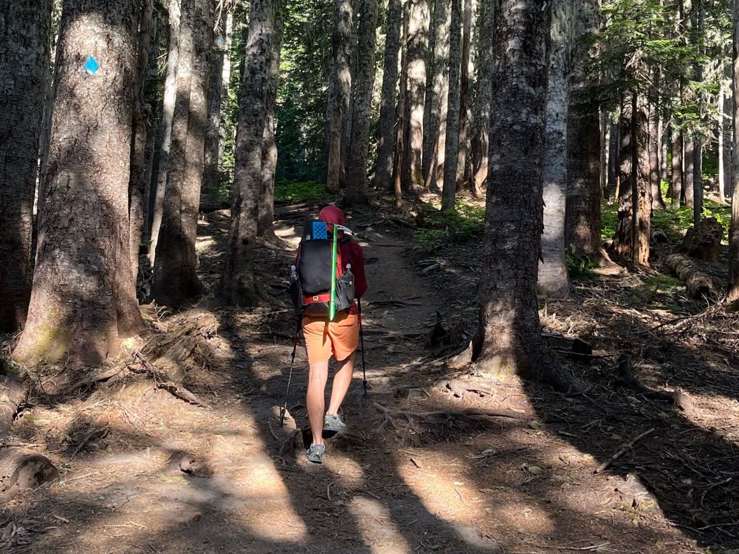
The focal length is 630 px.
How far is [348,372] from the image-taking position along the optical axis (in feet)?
17.8

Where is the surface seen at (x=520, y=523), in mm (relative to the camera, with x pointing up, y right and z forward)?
(-1618, 994, 4155)

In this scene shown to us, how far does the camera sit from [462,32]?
23.6 metres

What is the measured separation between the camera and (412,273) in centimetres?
1498

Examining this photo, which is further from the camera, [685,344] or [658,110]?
[658,110]

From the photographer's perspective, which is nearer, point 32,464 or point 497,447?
point 32,464

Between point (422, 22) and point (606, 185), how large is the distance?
1543cm

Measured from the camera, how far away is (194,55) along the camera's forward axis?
12049 millimetres

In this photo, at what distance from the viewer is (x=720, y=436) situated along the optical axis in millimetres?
5463

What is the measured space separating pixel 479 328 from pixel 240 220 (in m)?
5.57

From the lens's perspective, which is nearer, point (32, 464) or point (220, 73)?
point (32, 464)

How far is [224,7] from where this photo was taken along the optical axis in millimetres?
13883

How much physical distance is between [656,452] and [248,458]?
10.8 ft

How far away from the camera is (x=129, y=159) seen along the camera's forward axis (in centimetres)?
707

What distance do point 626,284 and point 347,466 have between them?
856 cm

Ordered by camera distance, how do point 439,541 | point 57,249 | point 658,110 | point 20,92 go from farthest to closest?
1. point 658,110
2. point 20,92
3. point 57,249
4. point 439,541

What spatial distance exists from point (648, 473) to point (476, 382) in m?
1.95

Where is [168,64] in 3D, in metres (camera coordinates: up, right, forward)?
(5.09, -4.80, 15.19)

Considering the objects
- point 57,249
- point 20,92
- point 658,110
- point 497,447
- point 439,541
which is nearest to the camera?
point 439,541

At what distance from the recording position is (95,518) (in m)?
3.86

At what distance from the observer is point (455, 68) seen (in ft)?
69.2

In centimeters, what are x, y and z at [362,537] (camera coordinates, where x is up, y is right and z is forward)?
(-161, -4, 393)

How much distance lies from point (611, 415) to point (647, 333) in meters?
3.25
